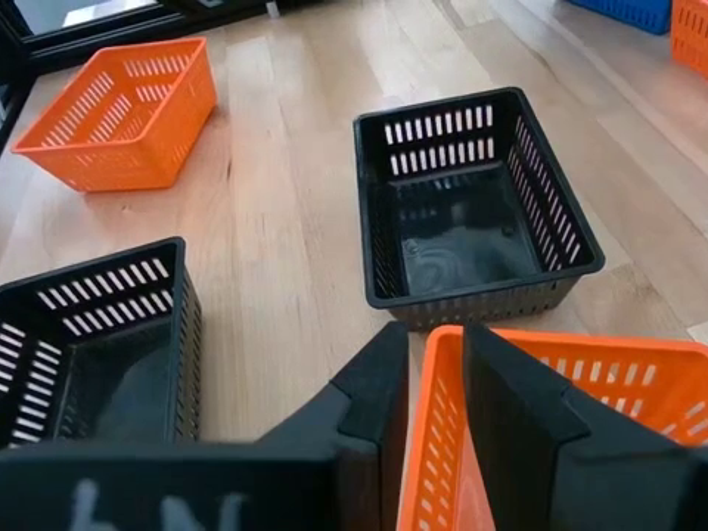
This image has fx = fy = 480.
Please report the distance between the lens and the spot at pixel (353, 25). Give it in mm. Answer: Estimated at 533 millimeters.
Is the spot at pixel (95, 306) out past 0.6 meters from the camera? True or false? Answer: False
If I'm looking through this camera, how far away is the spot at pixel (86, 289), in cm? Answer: 29.3 centimeters from the camera.
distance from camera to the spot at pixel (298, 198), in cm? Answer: I'd say 36.4 centimeters.
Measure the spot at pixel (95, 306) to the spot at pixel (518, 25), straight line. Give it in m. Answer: Just about 0.449 meters.
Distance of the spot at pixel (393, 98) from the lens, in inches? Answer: Roughly 16.8 inches from the viewpoint.
